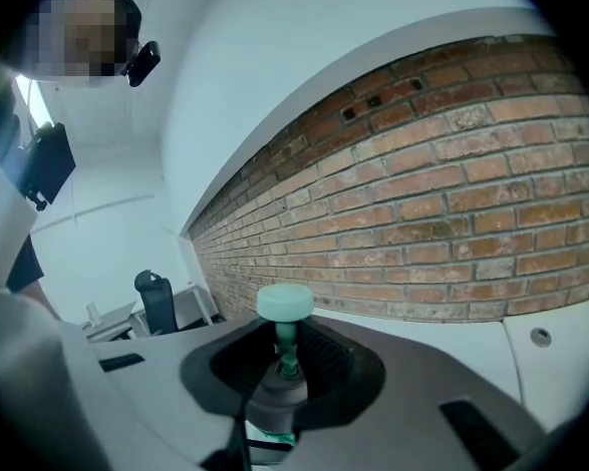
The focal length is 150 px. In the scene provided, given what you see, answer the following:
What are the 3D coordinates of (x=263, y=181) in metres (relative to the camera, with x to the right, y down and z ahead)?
(-0.135, -0.236, 0.635)

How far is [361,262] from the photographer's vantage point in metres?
0.442

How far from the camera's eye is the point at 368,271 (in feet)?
1.418

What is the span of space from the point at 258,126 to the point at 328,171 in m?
0.250

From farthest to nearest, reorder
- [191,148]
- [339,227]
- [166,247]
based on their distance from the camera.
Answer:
[166,247] > [191,148] > [339,227]

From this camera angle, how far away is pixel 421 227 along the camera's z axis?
0.314 meters

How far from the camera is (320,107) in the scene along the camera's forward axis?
387mm

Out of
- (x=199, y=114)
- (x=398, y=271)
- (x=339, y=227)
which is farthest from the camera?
(x=199, y=114)

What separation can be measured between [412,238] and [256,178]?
0.634 meters

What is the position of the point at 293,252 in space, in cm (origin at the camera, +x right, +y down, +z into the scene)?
(-0.4, 6.9, 62.4)

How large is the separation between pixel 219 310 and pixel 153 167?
2.462 m

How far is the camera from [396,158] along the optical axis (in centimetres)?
31.3

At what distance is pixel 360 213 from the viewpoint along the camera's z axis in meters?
0.411

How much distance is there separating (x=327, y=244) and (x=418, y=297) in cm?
32.4

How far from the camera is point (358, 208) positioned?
1.362 ft

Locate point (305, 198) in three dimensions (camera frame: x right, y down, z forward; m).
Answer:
(0.039, -0.128, 0.520)

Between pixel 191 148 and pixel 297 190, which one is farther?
pixel 191 148

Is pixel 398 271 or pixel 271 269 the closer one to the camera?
pixel 398 271

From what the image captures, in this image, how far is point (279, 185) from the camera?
583 mm

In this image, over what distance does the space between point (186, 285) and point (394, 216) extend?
7.552 feet

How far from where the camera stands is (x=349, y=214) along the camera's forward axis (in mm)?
433

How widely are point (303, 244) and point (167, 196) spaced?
2.406 m
